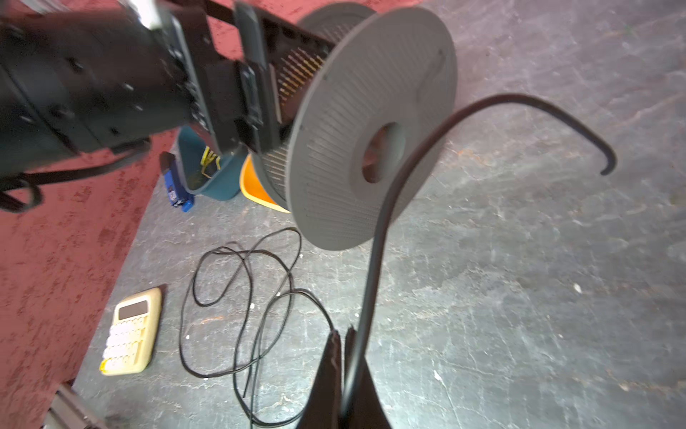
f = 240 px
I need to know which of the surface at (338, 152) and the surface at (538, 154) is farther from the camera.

surface at (538, 154)

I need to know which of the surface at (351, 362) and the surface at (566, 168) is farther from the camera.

surface at (566, 168)

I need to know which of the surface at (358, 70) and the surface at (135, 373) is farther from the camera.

surface at (135, 373)

